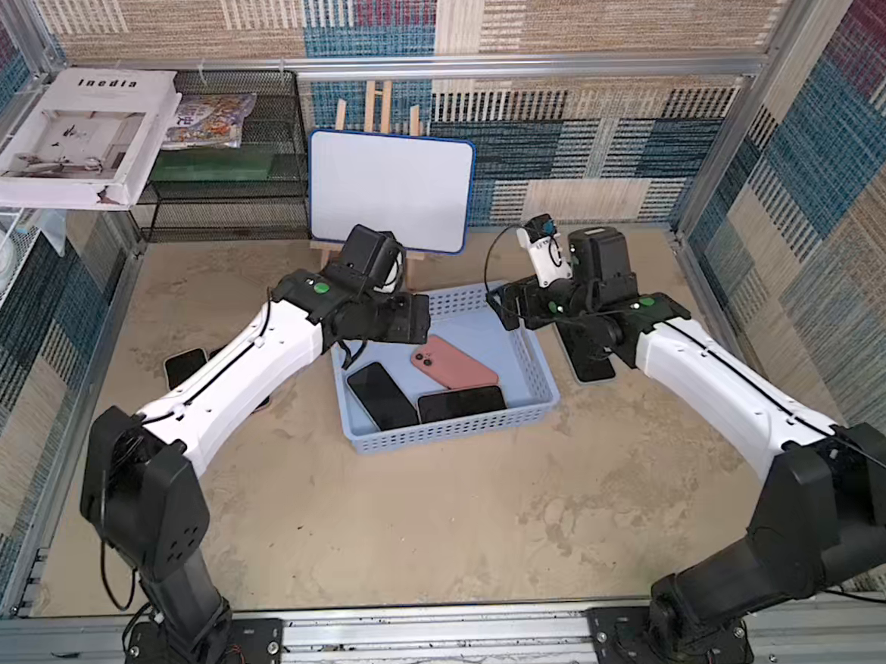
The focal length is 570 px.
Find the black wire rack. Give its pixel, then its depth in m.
(254, 189), 1.171 m
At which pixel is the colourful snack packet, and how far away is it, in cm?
(207, 119), 86.5 cm
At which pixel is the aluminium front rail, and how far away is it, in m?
(803, 663), 0.736 m
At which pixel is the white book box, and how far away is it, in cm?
(94, 136), 76.7 cm
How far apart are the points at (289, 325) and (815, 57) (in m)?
0.907
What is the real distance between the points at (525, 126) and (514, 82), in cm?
9.9
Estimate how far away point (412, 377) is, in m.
1.001
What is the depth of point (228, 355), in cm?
52.1
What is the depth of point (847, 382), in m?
0.836
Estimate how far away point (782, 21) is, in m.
0.909
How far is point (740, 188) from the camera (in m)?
1.077
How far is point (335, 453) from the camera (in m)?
0.918
